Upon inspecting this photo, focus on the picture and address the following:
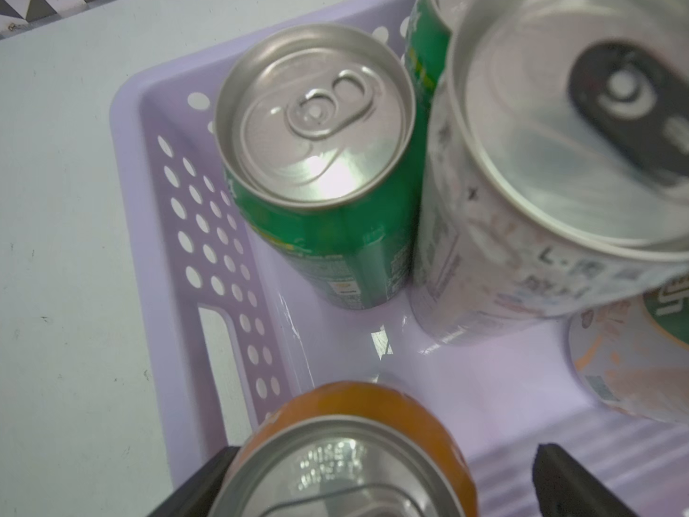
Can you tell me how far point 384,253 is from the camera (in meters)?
0.11

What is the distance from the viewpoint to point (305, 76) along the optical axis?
0.300 ft

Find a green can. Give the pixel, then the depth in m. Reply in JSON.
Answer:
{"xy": [326, 175], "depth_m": 0.083}

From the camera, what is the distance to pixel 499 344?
0.17m

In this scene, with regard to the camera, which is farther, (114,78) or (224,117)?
(114,78)

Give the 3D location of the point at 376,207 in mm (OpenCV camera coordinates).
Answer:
(9, -13, 86)

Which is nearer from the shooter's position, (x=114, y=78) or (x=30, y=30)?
(x=114, y=78)

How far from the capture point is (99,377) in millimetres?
201

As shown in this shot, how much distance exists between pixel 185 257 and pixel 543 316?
127 mm

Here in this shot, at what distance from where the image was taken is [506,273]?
0.07m

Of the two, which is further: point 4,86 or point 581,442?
point 4,86

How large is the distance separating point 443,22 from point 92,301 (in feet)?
0.79

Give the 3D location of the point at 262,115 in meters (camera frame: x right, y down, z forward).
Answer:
(-0.021, -0.036, 0.090)

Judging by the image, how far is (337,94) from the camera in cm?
8.9

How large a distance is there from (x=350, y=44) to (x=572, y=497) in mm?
121

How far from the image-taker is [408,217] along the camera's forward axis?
9.6 cm

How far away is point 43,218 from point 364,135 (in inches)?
10.30

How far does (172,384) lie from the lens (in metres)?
0.11
